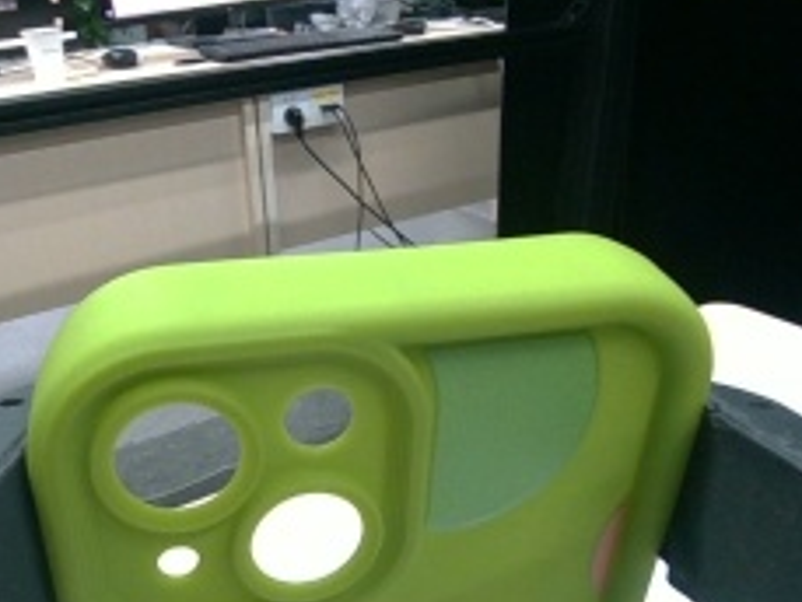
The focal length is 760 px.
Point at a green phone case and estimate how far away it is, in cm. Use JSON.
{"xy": [365, 509], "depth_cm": 8.5}
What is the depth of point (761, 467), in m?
0.079
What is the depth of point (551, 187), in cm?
143.1
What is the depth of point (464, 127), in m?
1.824
